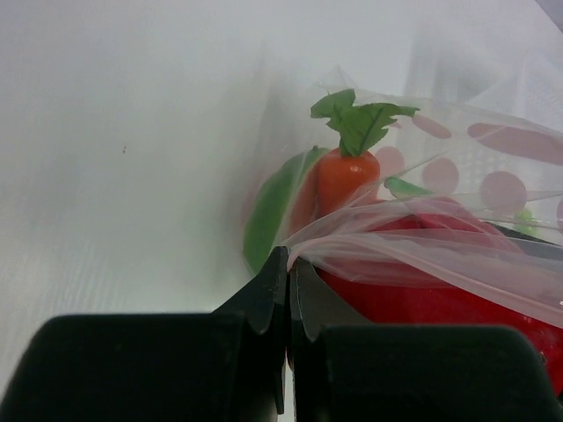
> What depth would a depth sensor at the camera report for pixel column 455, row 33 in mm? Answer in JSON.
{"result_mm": 439}
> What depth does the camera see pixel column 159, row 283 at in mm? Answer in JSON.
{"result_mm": 240}
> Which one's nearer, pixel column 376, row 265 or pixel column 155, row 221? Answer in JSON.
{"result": "pixel column 376, row 265"}
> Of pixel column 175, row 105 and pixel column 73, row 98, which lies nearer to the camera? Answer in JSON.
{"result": "pixel column 73, row 98"}
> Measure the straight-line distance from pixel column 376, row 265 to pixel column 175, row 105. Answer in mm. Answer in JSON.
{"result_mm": 193}
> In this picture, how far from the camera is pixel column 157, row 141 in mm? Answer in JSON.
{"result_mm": 239}
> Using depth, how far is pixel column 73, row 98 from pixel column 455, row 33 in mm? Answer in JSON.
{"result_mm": 448}
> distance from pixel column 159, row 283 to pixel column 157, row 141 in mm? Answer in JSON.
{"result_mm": 99}
